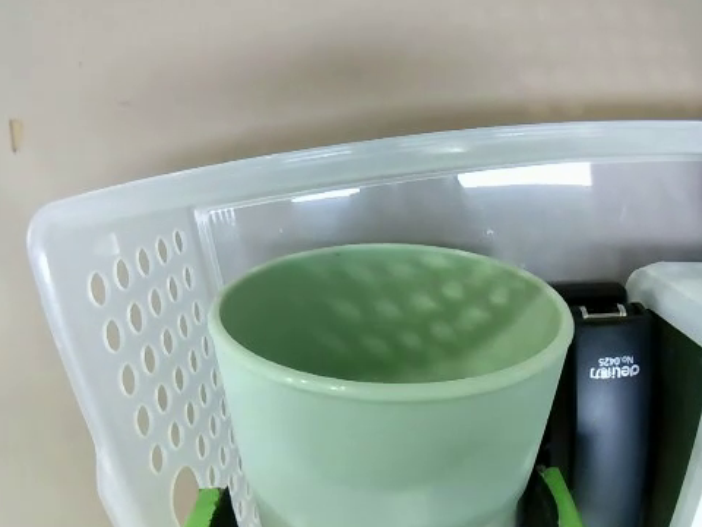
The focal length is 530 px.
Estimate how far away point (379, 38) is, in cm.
14.8
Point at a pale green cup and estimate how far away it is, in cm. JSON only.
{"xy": [389, 369], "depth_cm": 14.0}
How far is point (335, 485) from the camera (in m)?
0.10
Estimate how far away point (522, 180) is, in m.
0.16
